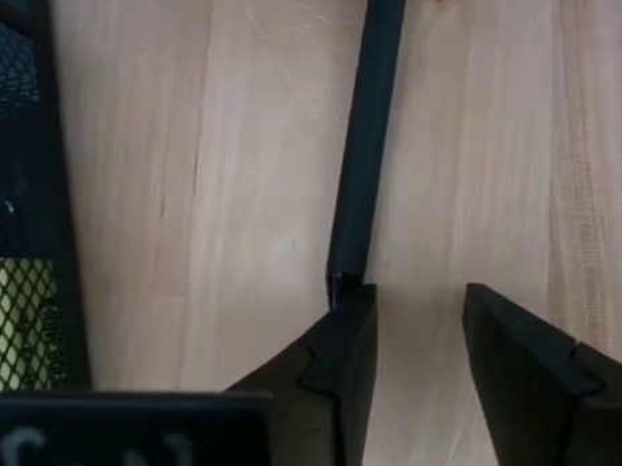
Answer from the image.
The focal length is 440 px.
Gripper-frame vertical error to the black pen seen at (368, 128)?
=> Move 4.2 cm up.
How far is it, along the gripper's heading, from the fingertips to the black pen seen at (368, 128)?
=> That'd be 0.9 cm.
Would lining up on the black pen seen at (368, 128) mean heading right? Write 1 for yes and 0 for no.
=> 0
